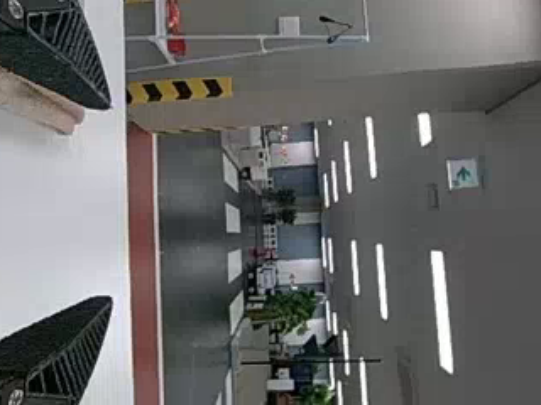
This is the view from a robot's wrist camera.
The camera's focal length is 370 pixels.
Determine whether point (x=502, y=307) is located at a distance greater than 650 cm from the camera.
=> No.
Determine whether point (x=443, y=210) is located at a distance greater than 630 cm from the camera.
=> No.
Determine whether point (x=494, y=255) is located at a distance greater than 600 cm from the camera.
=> No.
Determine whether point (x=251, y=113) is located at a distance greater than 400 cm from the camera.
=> No.
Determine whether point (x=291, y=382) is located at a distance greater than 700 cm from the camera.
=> Yes.
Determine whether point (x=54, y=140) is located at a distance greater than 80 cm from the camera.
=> No.
